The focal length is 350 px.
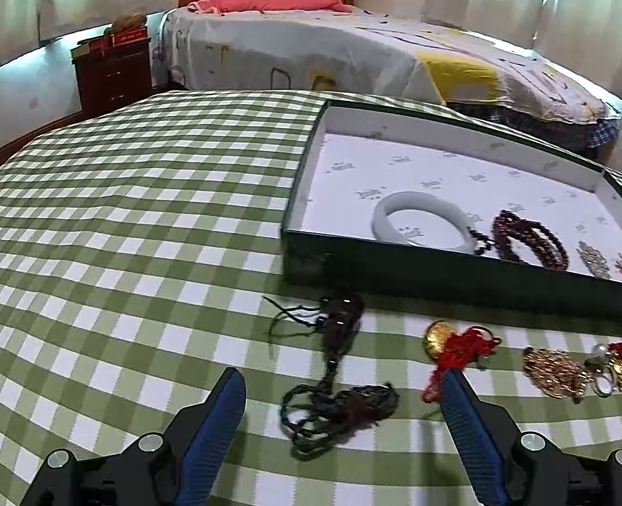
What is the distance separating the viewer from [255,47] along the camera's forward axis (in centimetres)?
83.5

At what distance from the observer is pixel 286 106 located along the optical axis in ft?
1.258

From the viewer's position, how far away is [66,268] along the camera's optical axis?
0.181m

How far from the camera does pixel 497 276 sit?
0.153m

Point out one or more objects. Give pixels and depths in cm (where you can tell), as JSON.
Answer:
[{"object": "red tassel charm", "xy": [458, 351], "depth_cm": 13.9}, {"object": "dark cord necklace", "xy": [338, 413]}]

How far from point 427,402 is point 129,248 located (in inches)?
7.46

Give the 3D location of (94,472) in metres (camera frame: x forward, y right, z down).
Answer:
(0.062, -0.058, 0.054)

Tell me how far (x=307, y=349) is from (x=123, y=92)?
6.864 feet

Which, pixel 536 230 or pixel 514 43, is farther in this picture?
pixel 514 43

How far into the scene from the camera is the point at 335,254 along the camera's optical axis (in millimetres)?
159

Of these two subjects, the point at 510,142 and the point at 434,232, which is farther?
the point at 510,142

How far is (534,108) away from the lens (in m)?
0.678

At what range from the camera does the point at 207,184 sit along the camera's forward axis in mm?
252

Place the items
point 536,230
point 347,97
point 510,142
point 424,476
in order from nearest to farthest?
point 424,476 < point 536,230 < point 510,142 < point 347,97

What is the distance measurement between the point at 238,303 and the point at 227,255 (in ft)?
0.121

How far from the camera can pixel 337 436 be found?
0.395 feet

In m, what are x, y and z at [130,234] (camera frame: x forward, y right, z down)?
(0.207, -0.120, -0.014)

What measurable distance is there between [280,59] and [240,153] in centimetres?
60.2
